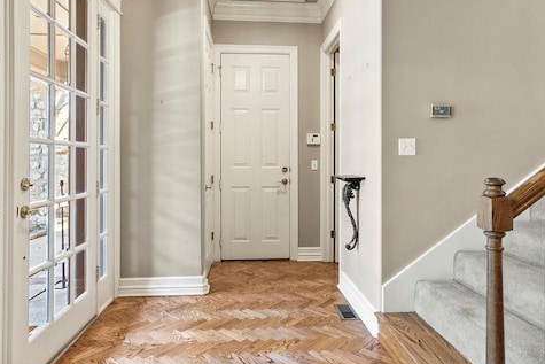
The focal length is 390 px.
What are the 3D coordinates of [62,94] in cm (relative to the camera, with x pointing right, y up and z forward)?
(-123, 51, 226)

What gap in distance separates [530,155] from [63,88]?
2872mm

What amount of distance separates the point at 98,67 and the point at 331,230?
278 centimetres

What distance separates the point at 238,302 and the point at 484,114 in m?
2.19

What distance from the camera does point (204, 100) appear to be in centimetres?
337

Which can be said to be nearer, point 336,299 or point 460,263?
point 460,263

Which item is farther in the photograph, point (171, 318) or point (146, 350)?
point (171, 318)

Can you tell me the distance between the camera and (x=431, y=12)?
7.83 ft

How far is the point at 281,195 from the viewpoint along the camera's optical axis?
427cm

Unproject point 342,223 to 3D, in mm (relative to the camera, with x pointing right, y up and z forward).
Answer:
(601, -354, 3335)

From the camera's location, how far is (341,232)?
132 inches

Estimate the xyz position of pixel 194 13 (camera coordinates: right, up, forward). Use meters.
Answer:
(-0.64, 1.38, 3.17)

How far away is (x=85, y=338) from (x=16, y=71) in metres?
1.61

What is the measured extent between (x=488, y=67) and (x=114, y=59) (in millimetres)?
2662

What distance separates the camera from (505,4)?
2416mm

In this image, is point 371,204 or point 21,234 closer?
point 21,234

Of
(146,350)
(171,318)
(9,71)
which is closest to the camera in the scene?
(9,71)

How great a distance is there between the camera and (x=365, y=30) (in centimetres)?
267

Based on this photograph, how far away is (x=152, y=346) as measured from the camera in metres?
2.32

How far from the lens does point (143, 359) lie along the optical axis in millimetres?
2153

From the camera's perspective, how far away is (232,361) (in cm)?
214

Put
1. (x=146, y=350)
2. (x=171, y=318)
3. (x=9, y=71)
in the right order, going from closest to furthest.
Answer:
(x=9, y=71) < (x=146, y=350) < (x=171, y=318)

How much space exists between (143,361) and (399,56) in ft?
7.59
